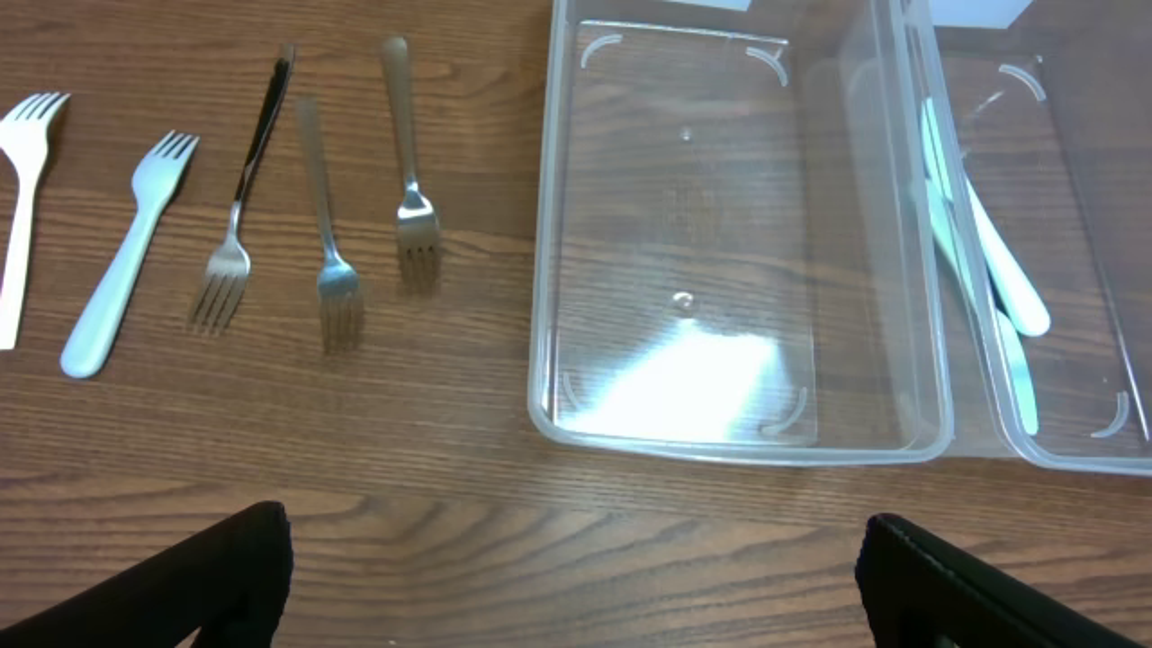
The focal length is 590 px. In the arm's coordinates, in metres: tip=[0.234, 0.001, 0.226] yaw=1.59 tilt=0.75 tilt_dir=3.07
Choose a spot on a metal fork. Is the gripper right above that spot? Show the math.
Metal fork: at (229, 263)
Going straight down, the gripper lands at: (538, 509)
Gap right in the image ≈ -0.185 m
Gap up in the image ≈ 0.137 m
Image right, in the arm's axes = (cos(yaw), sin(yaw)) = (cos(1.59), sin(1.59)) = (-0.019, 1.000)
Image up, in the arm's axes = (-sin(yaw), cos(yaw)) = (-1.000, -0.019)
Move = gap right × image right + gap up × image up = -0.185 × (-0.019, 1.000) + 0.137 × (-1.000, -0.019) = (-0.133, -0.188) m
Goal = tip + move = (0.234, 0.001) + (-0.133, -0.188) = (0.101, -0.187) m
Distance to move = √((-0.133)² + (-0.188)²) = 0.230 m
Lined up (within 0.02 m)? 0.230 ≥ 0.02, so no
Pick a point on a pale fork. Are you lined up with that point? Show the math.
Pale fork: at (418, 222)
Going straight down, the gripper lands at: (538, 509)
Gap right in the image ≈ -0.077 m
Gap up in the image ≈ 0.167 m
Image right, in the arm's axes = (cos(yaw), sin(yaw)) = (cos(1.59), sin(1.59)) = (-0.019, 1.000)
Image up, in the arm's axes = (-sin(yaw), cos(yaw)) = (-1.000, -0.019)
Move = gap right × image right + gap up × image up = -0.077 × (-0.019, 1.000) + 0.167 × (-1.000, -0.019) = (-0.166, -0.080) m
Goal = tip + move = (0.234, 0.001) + (-0.166, -0.080) = (0.068, -0.079) m
Distance to move = √((-0.166)² + (-0.080)²) = 0.184 m
Lined up (within 0.02 m)? 0.184 ≥ 0.02, so no
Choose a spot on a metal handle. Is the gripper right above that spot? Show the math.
Metal handle: at (393, 51)
Going straight down, the gripper lands at: (538, 509)
Gap right in the image ≈ -0.105 m
Gap up in the image ≈ 0.295 m
Image right, in the arm's axes = (cos(yaw), sin(yaw)) = (cos(1.59), sin(1.59)) = (-0.019, 1.000)
Image up, in the arm's axes = (-sin(yaw), cos(yaw)) = (-1.000, -0.019)
Move = gap right × image right + gap up × image up = -0.105 × (-0.019, 1.000) + 0.295 × (-1.000, -0.019) = (-0.293, -0.111) m
Goal = tip + move = (0.234, 0.001) + (-0.293, -0.111) = (-0.059, -0.110) m
Distance to move = √((-0.293)² + (-0.111)²) = 0.313 m
Lined up (within 0.02 m)? 0.313 ≥ 0.02, so no
